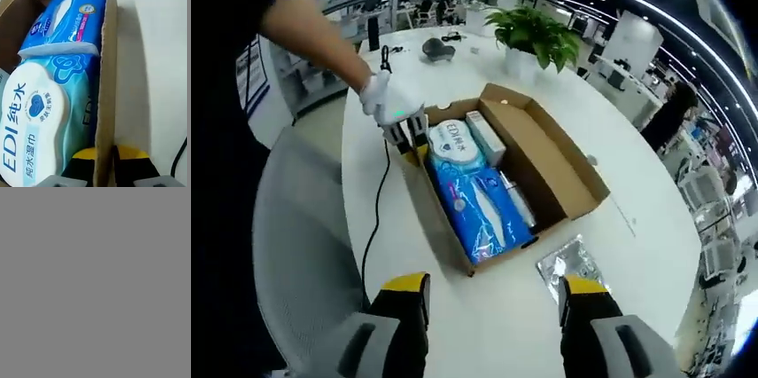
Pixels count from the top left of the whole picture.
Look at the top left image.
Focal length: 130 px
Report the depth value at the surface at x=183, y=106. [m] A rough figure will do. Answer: 0.11 m
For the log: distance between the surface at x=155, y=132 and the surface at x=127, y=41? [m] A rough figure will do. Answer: 0.12 m
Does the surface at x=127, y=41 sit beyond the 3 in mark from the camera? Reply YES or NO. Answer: YES
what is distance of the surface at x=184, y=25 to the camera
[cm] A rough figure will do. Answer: 15 cm
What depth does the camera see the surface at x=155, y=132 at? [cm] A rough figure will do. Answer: 11 cm
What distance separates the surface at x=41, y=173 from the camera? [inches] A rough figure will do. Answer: 3 in
